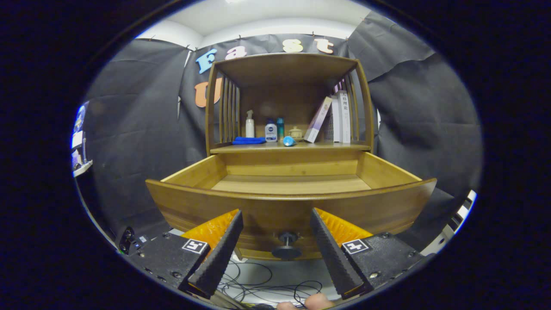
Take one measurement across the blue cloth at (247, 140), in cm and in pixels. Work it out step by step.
True size ≈ 14.1 cm
Edge pixels: (234, 140), (265, 140)
Size in pixels = 265 - 234 = 31 px
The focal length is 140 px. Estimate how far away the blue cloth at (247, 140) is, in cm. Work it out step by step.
Depth = focal length × true size / size in pixels = 140 × 14.1 / 31 = 63.7 cm
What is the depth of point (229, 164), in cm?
49.2
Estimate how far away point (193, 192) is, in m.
0.145
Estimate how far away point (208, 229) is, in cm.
9.2
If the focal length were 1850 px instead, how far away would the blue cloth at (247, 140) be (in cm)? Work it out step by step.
Depth = focal length × true size / size in pixels = 1850 × 14.1 / 31 = 841.5 cm
